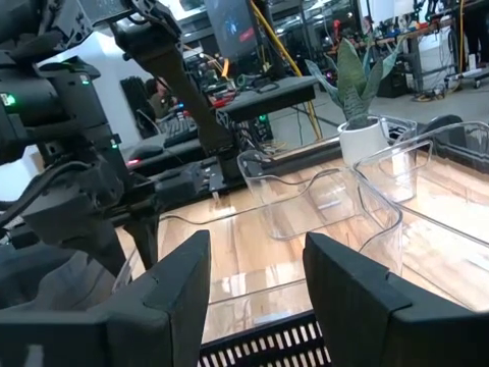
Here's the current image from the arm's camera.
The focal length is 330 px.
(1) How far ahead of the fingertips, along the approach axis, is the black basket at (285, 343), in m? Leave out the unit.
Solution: 0.105
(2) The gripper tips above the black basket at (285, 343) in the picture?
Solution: yes
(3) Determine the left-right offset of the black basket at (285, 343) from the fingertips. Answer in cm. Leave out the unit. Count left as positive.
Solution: -3.4
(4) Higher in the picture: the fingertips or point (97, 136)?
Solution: point (97, 136)
